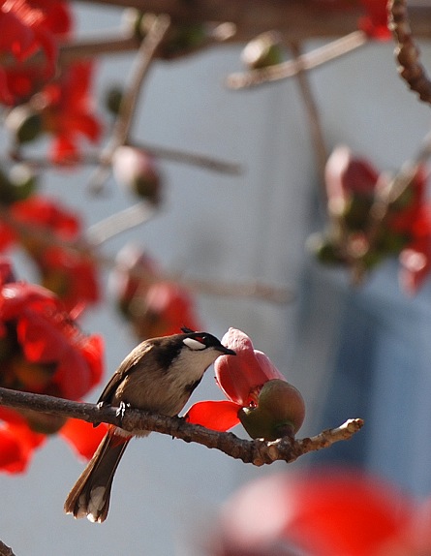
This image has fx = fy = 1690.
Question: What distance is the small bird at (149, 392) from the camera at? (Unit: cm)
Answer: 124.5 centimetres

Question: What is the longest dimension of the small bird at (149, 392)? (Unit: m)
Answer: 0.161 metres

